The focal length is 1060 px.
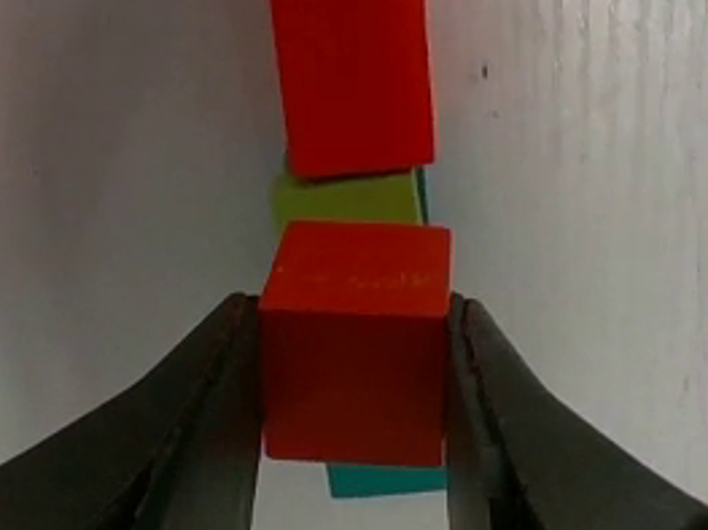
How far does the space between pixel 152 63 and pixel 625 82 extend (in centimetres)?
8.8

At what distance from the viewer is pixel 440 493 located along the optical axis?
23.5cm

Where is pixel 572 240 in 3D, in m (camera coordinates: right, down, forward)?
(0.043, -0.005, 0.208)

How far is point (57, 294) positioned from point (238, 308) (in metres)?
0.092

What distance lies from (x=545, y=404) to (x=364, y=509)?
0.469 ft

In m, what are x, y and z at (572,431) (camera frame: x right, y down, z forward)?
(0.020, 0.015, 0.095)

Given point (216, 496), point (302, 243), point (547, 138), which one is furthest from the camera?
point (547, 138)

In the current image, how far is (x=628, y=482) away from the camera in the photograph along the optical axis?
3.26 inches

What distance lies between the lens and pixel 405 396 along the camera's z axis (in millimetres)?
141

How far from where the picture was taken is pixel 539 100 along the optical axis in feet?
0.644

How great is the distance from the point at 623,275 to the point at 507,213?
2.8cm

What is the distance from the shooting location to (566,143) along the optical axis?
20.0cm

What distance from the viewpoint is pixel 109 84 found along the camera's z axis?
0.647 feet

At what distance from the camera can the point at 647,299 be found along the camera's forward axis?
0.214 metres

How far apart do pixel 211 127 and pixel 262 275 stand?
32mm

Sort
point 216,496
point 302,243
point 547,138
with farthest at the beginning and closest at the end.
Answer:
point 547,138
point 302,243
point 216,496

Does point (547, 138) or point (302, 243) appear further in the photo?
point (547, 138)

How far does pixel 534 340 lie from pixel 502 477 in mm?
136

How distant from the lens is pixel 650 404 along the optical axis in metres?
0.224

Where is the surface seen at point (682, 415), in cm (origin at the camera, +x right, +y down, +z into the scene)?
(7.0, 3.2, 22.5)

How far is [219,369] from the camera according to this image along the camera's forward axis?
0.114 m

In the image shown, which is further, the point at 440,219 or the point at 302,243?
the point at 440,219
